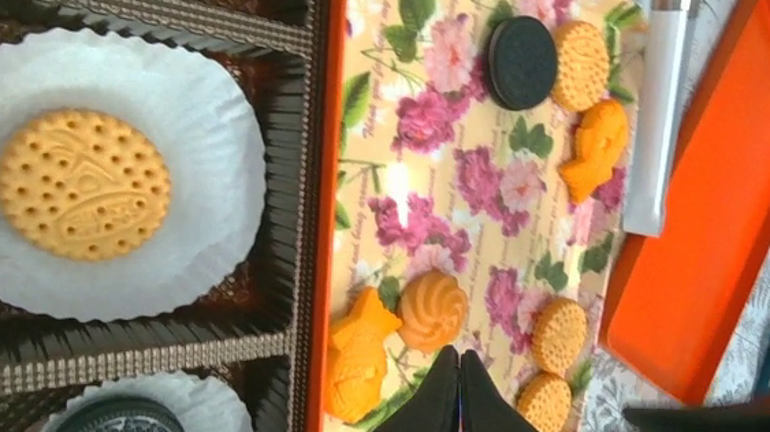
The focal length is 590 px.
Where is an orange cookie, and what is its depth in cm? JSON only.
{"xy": [432, 300], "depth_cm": 29.6}
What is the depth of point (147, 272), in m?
0.209
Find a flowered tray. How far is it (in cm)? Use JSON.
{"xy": [453, 207], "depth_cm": 30.5}
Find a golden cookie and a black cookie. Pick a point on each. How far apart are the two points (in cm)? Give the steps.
Golden cookie: at (82, 175), depth: about 18.6 cm
Black cookie: at (521, 47), depth: about 29.5 cm
Offset in the image plane: about 17.2 cm
Depth offset = 29.5 - 18.6 = 10.9 cm
Straight-line distance = sqrt(offset in the image plane^2 + depth offset^2) = sqrt(17.2^2 + 10.9^2) = 20.4 cm
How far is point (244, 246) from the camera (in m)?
0.225
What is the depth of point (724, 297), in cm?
55.8
